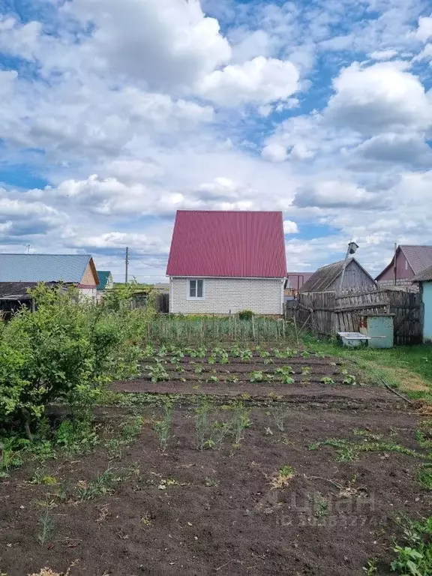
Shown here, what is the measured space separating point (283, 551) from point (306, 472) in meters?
1.30

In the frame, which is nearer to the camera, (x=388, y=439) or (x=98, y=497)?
(x=98, y=497)

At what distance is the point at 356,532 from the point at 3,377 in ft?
11.1

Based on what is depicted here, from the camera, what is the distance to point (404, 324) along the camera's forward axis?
1502 cm

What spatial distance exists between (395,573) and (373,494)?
988 millimetres

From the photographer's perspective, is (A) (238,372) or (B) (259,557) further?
(A) (238,372)

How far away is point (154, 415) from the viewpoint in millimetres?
6234

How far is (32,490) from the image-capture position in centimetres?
383

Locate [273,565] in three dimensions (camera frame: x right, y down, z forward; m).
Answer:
(0.35, 1.71, 2.90)

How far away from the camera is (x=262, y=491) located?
3.85m

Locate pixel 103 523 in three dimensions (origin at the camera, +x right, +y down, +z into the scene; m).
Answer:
(-0.80, 1.66, 3.31)

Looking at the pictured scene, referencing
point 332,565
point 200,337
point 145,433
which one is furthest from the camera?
point 200,337

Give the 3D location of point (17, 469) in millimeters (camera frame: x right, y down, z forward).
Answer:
(-1806, 1656, 4270)

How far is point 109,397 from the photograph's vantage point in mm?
5832

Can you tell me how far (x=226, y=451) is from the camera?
188 inches

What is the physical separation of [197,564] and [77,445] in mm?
2327

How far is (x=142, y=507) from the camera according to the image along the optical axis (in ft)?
11.6

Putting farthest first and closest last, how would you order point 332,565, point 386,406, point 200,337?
point 200,337 → point 386,406 → point 332,565

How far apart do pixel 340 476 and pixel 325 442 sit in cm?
92

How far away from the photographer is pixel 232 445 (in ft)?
16.2

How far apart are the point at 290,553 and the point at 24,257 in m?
29.0

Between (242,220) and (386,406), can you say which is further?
(242,220)

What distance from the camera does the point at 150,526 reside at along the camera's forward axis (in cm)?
330
